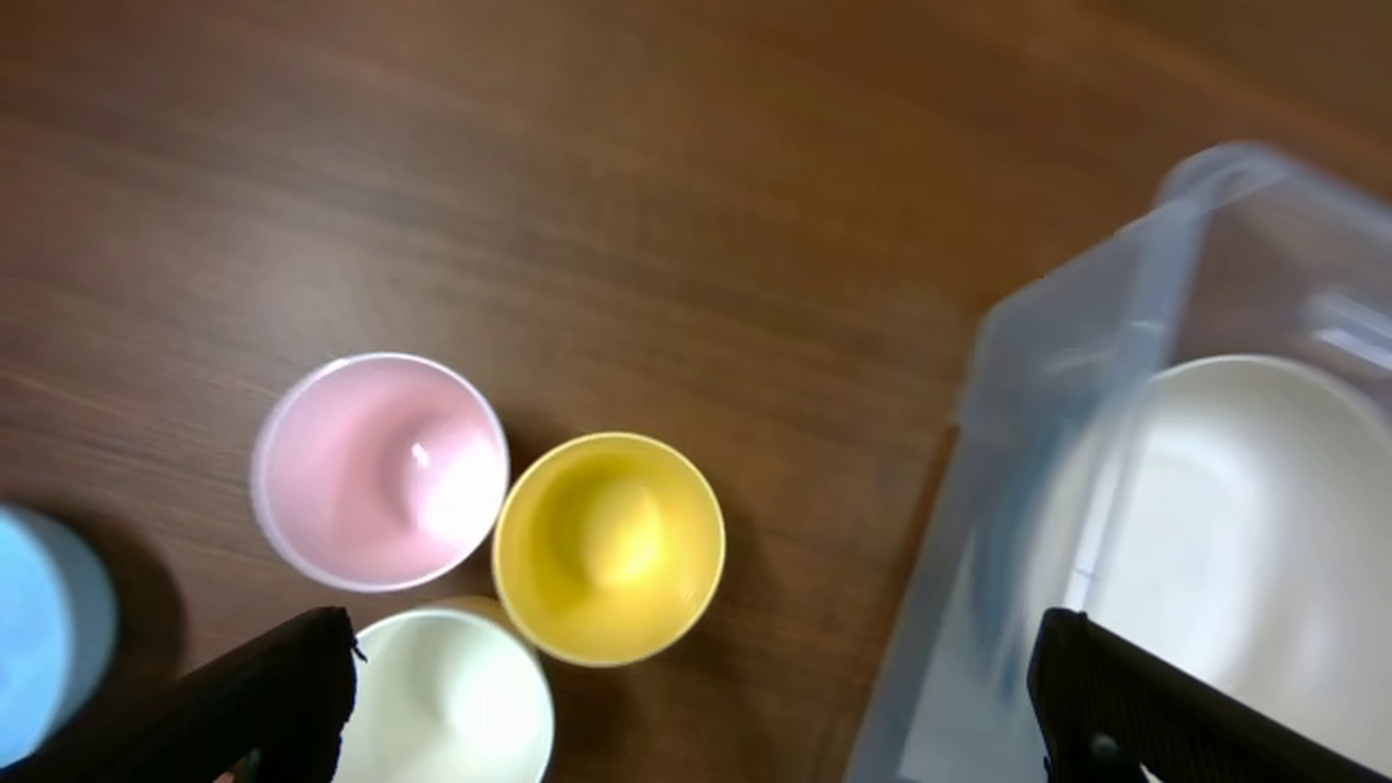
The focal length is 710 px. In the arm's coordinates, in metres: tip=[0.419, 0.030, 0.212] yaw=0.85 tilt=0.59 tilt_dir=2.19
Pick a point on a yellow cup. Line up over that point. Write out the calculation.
Yellow cup: pixel (612, 529)
Where the gripper would land: (616, 528)
Offset right in the picture: about -0.002 m
Offset up in the picture: about -0.001 m
Picture right, in the arm's axes = (cos(yaw), sin(yaw)) = (cos(0.85), sin(0.85)) = (0.660, 0.751)
Picture up, in the arm's axes = (-sin(yaw), cos(yaw)) = (-0.751, 0.660)
Move = offset right * picture right + offset up * picture up = -0.002 * (0.660, 0.751) + (-0.001) * (-0.751, 0.660) = (-0.001, -0.002) m
Target = tip + move = (0.419, 0.030) + (-0.001, -0.002) = (0.418, 0.028) m
Distance to move = sqrt((-0.001)^2 + (-0.002)^2) = 0.002 m
Lined up already (within 0.02 m)? 0.002 < 0.02, so yes
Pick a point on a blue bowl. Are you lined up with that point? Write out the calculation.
Blue bowl: pixel (55, 586)
Where the gripper would land: (616, 528)
Offset right in the picture: about -0.197 m
Offset up in the picture: about -0.017 m
Picture right, in the arm's axes = (cos(yaw), sin(yaw)) = (cos(0.85), sin(0.85)) = (0.660, 0.751)
Picture up, in the arm's axes = (-sin(yaw), cos(yaw)) = (-0.751, 0.660)
Move = offset right * picture right + offset up * picture up = -0.197 * (0.660, 0.751) + (-0.017) * (-0.751, 0.660) = (-0.117, -0.159) m
Target = tip + move = (0.419, 0.030) + (-0.117, -0.159) = (0.302, -0.129) m
Distance to move = sqrt((-0.117)^2 + (-0.159)^2) = 0.197 m
Lined up (within 0.02 m)? 0.197 >= 0.02, so no
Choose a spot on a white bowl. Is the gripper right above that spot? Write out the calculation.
White bowl: pixel (451, 725)
Where the gripper would land: (616, 528)
Offset right in the picture: about -0.067 m
Offset up in the picture: about -0.080 m
Picture right, in the arm's axes = (cos(yaw), sin(yaw)) = (cos(0.85), sin(0.85)) = (0.660, 0.751)
Picture up, in the arm's axes = (-sin(yaw), cos(yaw)) = (-0.751, 0.660)
Move = offset right * picture right + offset up * picture up = -0.067 * (0.660, 0.751) + (-0.080) * (-0.751, 0.660) = (0.016, -0.103) m
Target = tip + move = (0.419, 0.030) + (0.016, -0.103) = (0.435, -0.073) m
Distance to move = sqrt(0.016^2 + (-0.103)^2) = 0.104 m
Lined up (within 0.02 m)? 0.104 >= 0.02, so no
